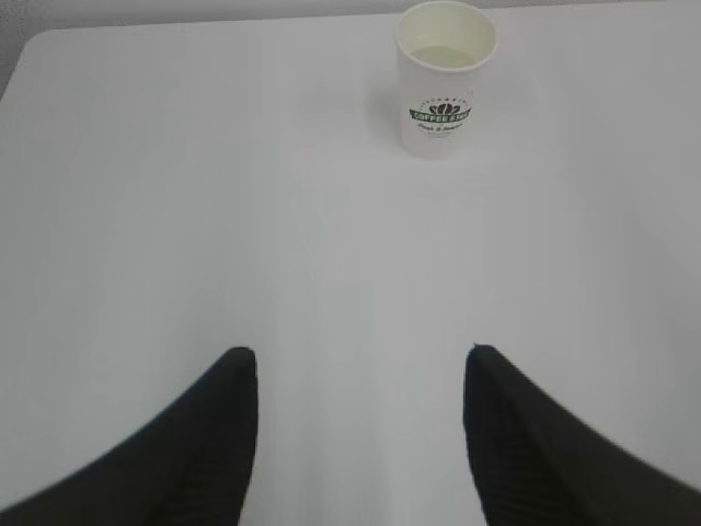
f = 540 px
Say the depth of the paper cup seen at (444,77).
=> 41.8 cm
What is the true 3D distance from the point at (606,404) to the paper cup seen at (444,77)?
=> 26.7 cm
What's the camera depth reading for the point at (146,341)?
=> 41.0 cm
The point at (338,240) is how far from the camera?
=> 46.1 cm
